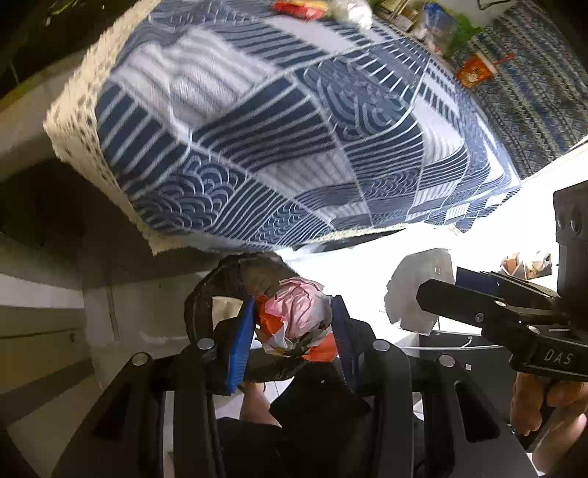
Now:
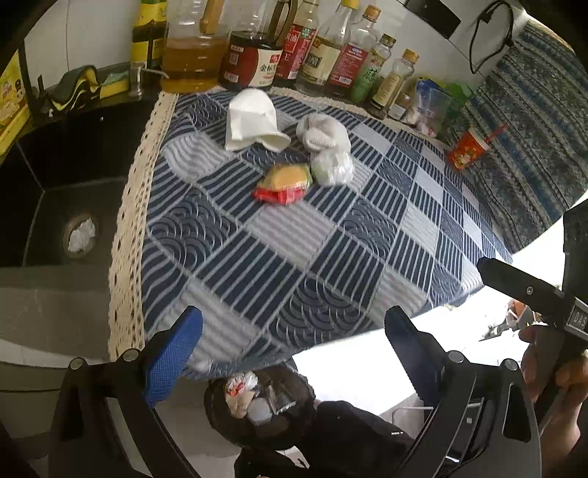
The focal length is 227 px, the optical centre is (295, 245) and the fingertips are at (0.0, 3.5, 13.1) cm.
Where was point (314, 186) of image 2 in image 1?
[332, 22]
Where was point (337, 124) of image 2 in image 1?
out of view
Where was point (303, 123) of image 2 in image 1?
out of view
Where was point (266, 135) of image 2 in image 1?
out of view
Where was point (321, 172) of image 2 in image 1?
[340, 8]
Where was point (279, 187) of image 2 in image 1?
[299, 2]
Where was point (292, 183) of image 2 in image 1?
[312, 4]
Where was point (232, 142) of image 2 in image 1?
out of view
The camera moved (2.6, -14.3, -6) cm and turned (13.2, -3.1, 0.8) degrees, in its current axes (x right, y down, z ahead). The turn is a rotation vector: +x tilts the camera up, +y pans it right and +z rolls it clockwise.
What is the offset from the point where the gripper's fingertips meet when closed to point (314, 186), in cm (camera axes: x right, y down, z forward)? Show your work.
Match in image 1: (332, 22)
Lens distortion: too large to triangulate
Depth by eye ~ 27.9 cm
Right of the camera ~ 2.4 cm
Down from the camera ~ -7.4 cm
Offset = (right, down, depth) - fingertips = (2.4, -7.4, 27.9) - (0.0, 3.5, 13.1) = (2.4, -10.9, 14.8) cm
Is that point where the fingertips would close? no
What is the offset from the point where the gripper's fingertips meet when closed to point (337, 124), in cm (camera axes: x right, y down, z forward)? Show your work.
Match in image 1: out of view, so can't triangulate
Depth by eye ~ 27.5 cm
Right of the camera ~ 5.7 cm
Down from the camera ~ -16.5 cm
Offset = (right, down, depth) - fingertips = (5.7, -16.5, 27.5) - (0.0, 3.5, 13.1) = (5.7, -20.0, 14.4) cm
Is that point where the fingertips would close? no
